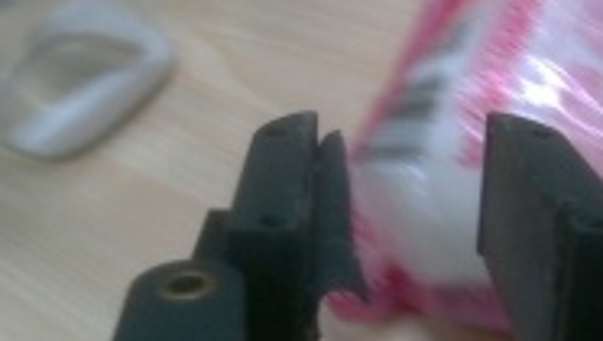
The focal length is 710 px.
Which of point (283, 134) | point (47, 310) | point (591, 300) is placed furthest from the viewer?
point (47, 310)

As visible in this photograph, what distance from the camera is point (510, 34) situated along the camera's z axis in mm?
181

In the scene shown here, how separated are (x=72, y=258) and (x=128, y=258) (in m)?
0.019

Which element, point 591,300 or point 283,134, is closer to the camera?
point 591,300

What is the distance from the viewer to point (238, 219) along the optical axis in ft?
0.257

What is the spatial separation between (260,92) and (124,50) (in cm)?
5.2

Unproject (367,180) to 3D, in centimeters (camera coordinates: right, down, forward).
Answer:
(1.7, 0.2, 17.8)

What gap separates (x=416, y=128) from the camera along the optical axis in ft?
0.574

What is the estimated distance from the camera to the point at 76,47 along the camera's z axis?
242 millimetres

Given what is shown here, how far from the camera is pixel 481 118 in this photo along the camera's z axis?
0.167 meters

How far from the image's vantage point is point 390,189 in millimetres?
172

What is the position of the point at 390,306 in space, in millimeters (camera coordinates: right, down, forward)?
(25, 37, 197)

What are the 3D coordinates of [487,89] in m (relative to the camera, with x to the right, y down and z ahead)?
(0.046, -0.020, 0.172)

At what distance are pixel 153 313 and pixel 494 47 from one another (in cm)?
13.7

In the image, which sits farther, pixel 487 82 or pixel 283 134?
pixel 487 82

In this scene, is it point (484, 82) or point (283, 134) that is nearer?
point (283, 134)

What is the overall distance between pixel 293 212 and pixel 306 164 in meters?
0.014

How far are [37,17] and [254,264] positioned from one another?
178 millimetres

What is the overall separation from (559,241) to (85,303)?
177 mm

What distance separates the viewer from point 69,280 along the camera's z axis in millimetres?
227

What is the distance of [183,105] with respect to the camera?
0.271 meters

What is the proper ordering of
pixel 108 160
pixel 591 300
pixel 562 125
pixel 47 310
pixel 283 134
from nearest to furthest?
1. pixel 591 300
2. pixel 283 134
3. pixel 562 125
4. pixel 47 310
5. pixel 108 160

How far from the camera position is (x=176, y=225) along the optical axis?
0.765 feet
